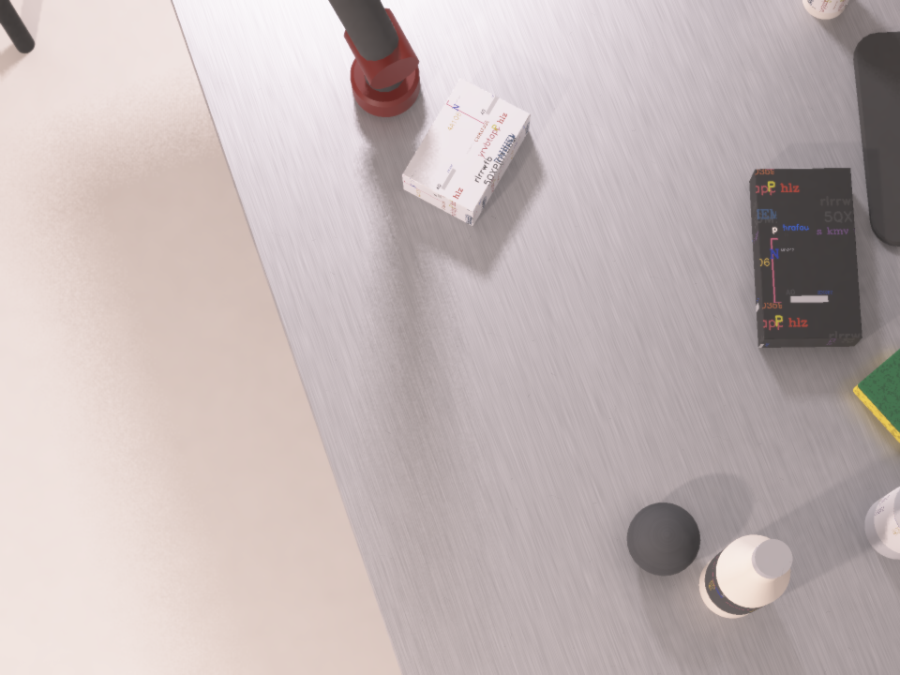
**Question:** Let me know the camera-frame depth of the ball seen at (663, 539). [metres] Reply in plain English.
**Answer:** Maybe 1.6 m.

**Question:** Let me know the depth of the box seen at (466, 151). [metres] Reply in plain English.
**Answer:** Maybe 1.7 m.

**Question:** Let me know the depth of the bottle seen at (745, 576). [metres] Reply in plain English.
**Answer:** Maybe 1.4 m.

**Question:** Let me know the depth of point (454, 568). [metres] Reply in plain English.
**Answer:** Maybe 1.6 m.

